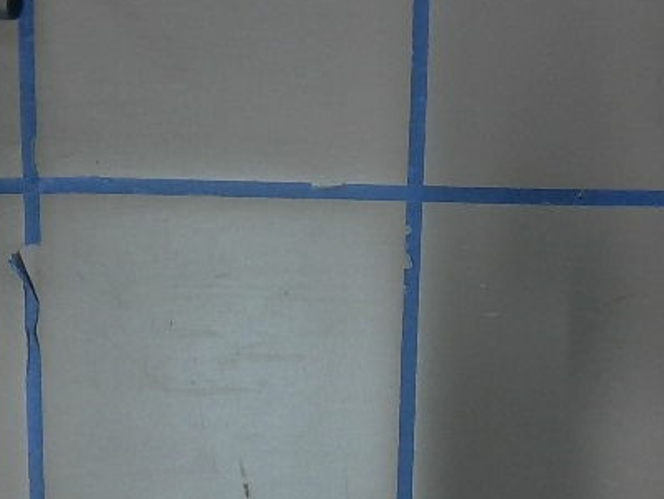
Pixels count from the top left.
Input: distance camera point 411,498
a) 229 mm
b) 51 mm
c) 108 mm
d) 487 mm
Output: d
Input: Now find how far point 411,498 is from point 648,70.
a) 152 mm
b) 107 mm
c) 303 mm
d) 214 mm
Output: c
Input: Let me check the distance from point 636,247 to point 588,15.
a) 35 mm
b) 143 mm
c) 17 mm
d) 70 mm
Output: b
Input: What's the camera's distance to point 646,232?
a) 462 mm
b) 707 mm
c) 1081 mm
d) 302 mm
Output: a
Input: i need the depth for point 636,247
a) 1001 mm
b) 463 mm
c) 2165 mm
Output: b
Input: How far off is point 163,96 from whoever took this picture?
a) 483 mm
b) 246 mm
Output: a
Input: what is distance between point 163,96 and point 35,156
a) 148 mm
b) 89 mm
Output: b
